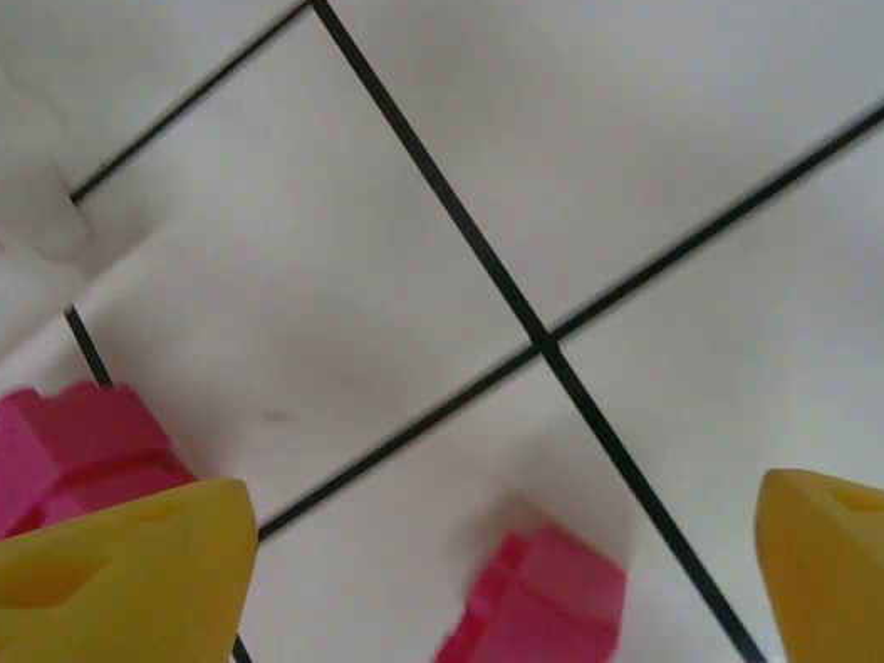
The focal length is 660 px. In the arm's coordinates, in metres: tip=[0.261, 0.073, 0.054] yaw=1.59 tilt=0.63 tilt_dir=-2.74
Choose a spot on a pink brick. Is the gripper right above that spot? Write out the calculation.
Pink brick: at (539, 596)
Going straight down, the gripper lands at: (559, 457)
Gap right in the image ~ 0.001 m
Gap up in the image ~ -0.019 m
Image right, in the arm's axes = (cos(yaw), sin(yaw)) = (cos(1.59), sin(1.59)) = (-0.019, 1.000)
Image up, in the arm's axes = (-sin(yaw), cos(yaw)) = (-1.000, -0.019)
Move = gap right * image right + gap up * image up = 0.001 * (-0.019, 1.000) + (-0.019) * (-1.000, -0.019) = (0.019, 0.001) m
New position = tip + move = (0.261, 0.073) + (0.019, 0.001) = (0.280, 0.074) m
Length of the move = sqrt(0.019**2 + 0.001**2) = 0.019 m
Lined up (within 0.02 m)? 0.019 < 0.02, so yes
